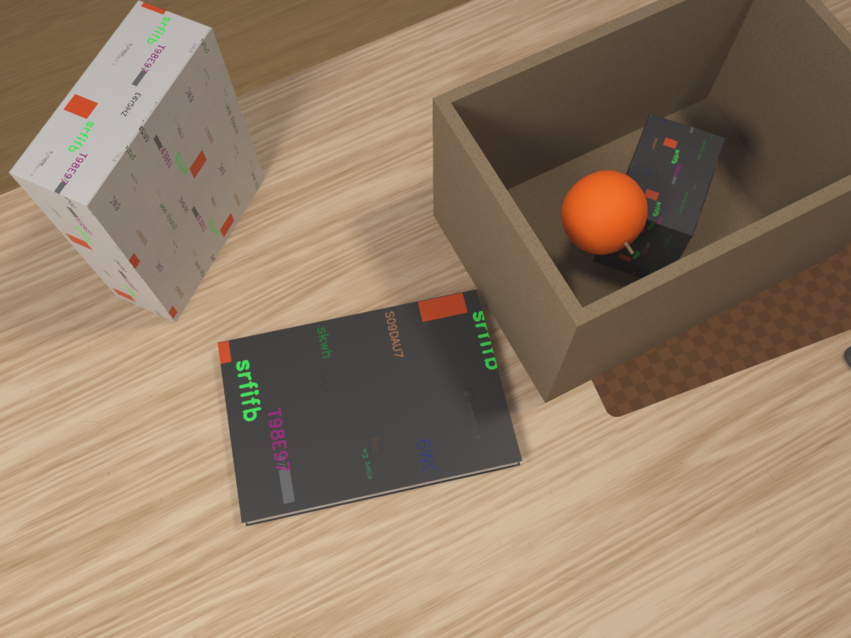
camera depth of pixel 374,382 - 0.683 metres
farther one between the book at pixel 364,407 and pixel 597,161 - pixel 597,161
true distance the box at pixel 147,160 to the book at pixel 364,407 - 0.249 metres
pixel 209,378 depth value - 0.704 metres
